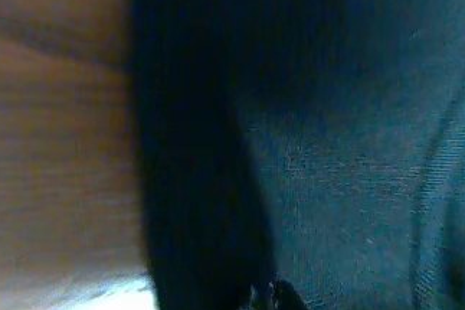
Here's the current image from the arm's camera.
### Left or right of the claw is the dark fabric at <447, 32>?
right

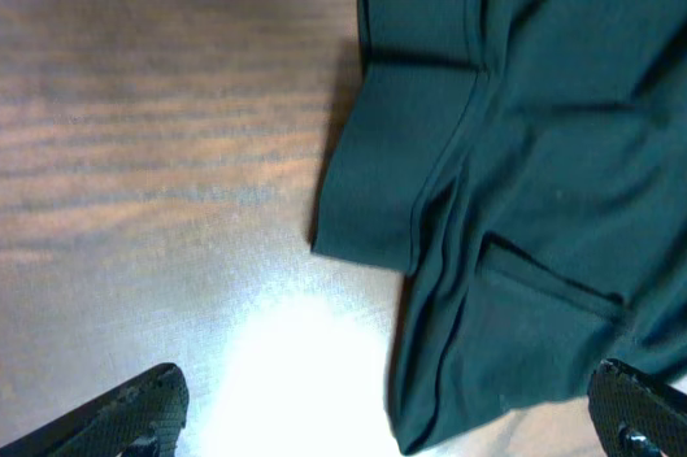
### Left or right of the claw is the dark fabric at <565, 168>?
right

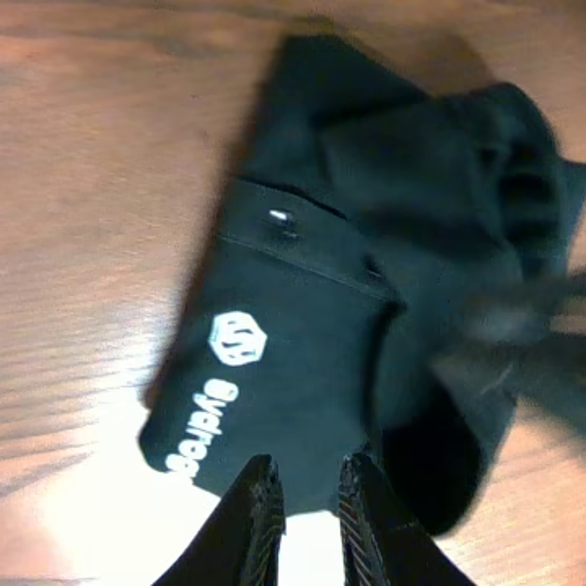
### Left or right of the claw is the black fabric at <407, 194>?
right

